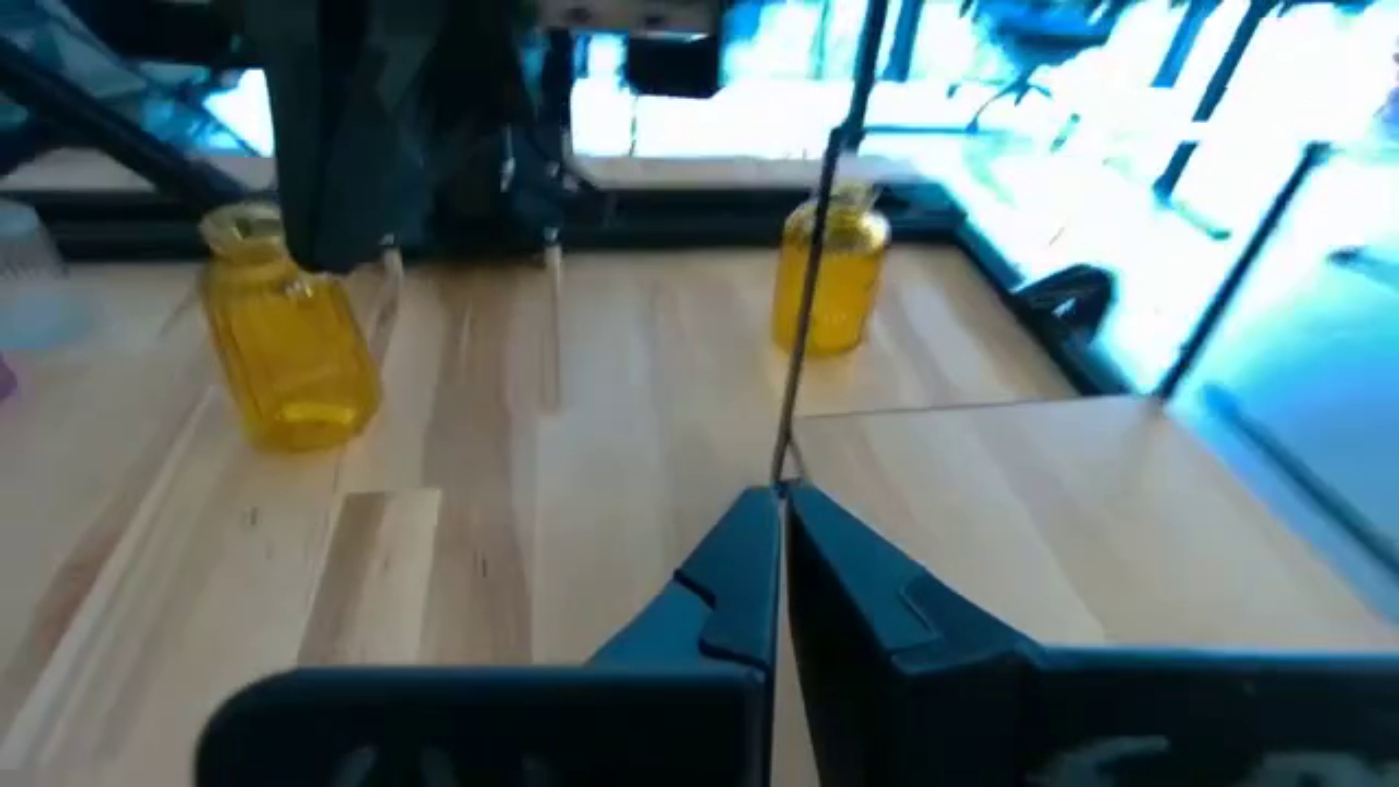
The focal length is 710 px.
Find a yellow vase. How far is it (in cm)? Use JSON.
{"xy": [285, 329], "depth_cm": 32.1}
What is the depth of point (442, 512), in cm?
32.9
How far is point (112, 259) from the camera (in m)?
0.463
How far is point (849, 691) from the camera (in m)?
0.070
